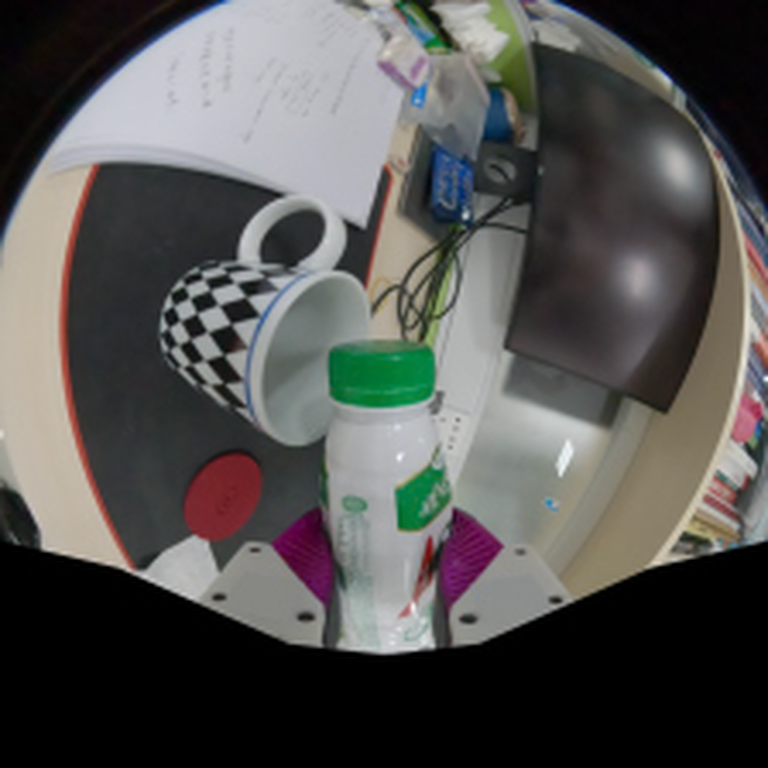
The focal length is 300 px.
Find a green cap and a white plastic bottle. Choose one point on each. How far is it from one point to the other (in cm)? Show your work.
Green cap: pixel (365, 375), depth ≈ 9.1 cm
White plastic bottle: pixel (385, 485), depth ≈ 9.2 cm
Difference across the image ≈ 3.6 cm
Depth difference = 9.2 - 9.1 = 0.1 cm
Total distance = sqrt(difference across the image^2 + depth difference^2) = sqrt(3.6^2 + 0.1^2) = 3.6 cm
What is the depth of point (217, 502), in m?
0.197
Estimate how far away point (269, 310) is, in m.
0.090
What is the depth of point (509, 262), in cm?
44.4
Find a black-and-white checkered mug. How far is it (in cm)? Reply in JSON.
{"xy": [255, 337], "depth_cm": 8.8}
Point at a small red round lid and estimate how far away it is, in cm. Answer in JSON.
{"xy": [221, 498], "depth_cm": 20.1}
